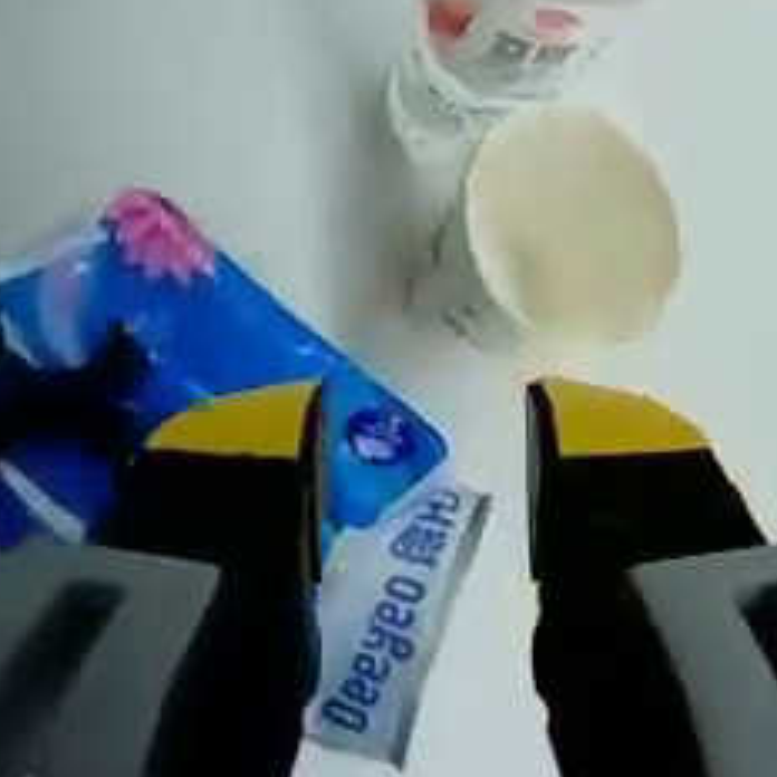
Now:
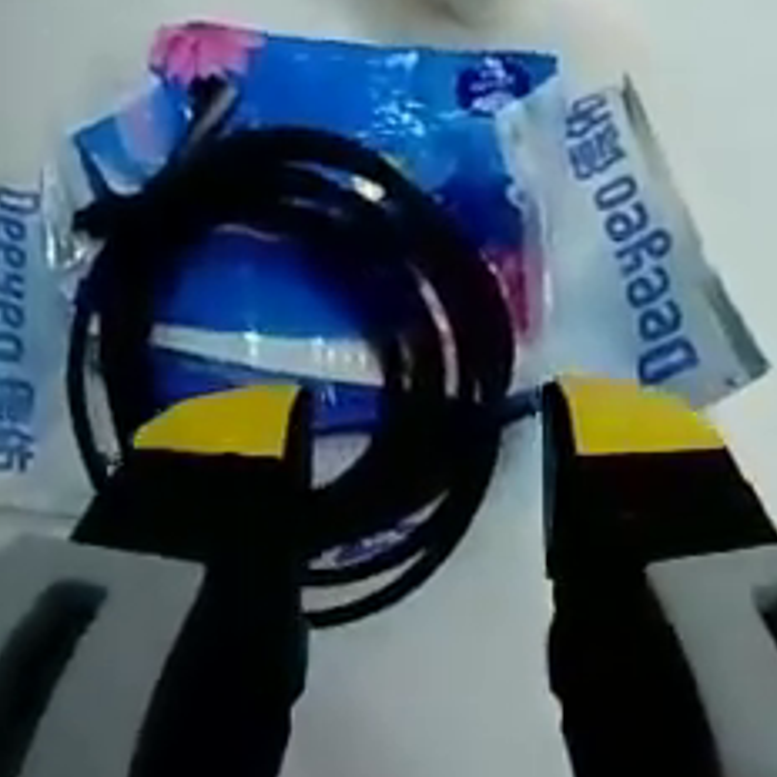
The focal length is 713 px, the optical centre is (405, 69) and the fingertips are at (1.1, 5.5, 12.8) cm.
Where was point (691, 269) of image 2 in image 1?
[409, 682]
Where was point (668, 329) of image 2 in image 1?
[362, 700]
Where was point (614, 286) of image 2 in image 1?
[352, 647]
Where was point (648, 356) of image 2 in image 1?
[335, 703]
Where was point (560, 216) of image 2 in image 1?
[354, 574]
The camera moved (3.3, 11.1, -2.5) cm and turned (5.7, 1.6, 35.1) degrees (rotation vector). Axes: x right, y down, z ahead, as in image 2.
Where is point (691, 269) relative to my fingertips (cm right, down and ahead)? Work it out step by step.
Match in image 1: (409, 682)
Lens distortion: too large to triangulate
Depth ~ 15.5 cm
Right of the camera ~ 6.8 cm
Down from the camera ~ 4.8 cm
Offset = (right, down, depth) - fingertips = (6.8, 4.8, 15.5) - (1.1, 5.5, 12.8) = (5.7, -0.7, 2.7) cm
Between the fingers? no
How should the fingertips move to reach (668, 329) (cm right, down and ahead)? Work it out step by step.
Match in image 1: (362, 700)
Lens distortion: too large to triangulate
Depth ~ 15.2 cm
Right of the camera ~ 6.2 cm
Down from the camera ~ 6.2 cm
Offset = (right, down, depth) - fingertips = (6.2, 6.2, 15.2) - (1.1, 5.5, 12.8) = (5.1, 0.7, 2.4) cm
Between the fingers? no
